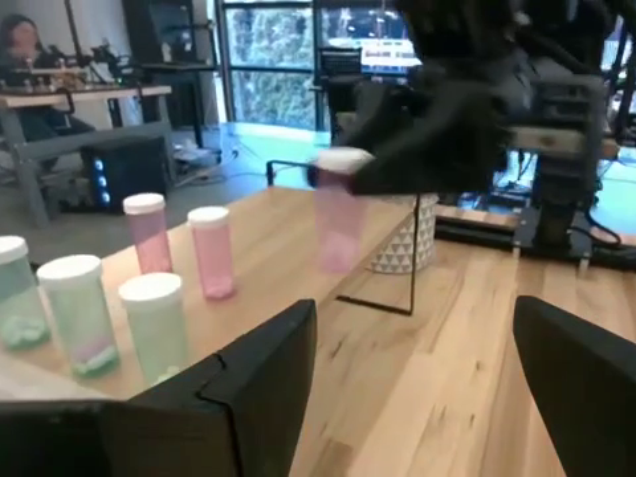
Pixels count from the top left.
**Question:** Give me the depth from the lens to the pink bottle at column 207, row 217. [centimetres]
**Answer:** That's 28.3 cm.

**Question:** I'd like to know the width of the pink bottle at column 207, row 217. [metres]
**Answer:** Approximately 0.022 m.

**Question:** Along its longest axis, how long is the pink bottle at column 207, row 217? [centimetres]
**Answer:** I'd say 6.6 cm.

